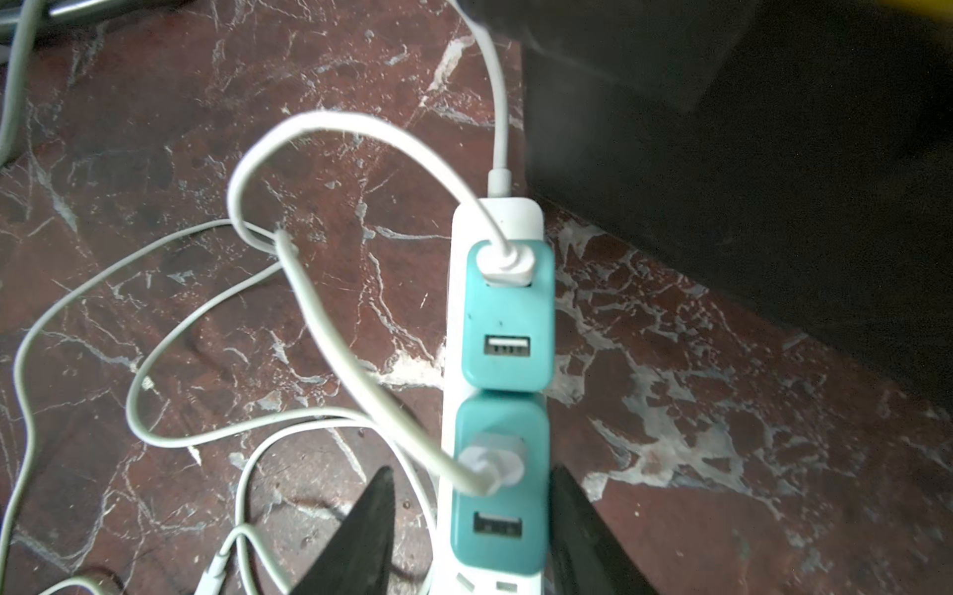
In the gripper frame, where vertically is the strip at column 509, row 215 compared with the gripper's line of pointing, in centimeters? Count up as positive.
+5.1

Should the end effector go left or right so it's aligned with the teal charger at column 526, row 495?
right

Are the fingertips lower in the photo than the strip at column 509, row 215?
yes

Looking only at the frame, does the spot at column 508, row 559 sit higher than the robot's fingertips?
no

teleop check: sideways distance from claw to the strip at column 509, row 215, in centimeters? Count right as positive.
+1.6

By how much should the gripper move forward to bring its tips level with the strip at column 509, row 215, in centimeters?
8.1

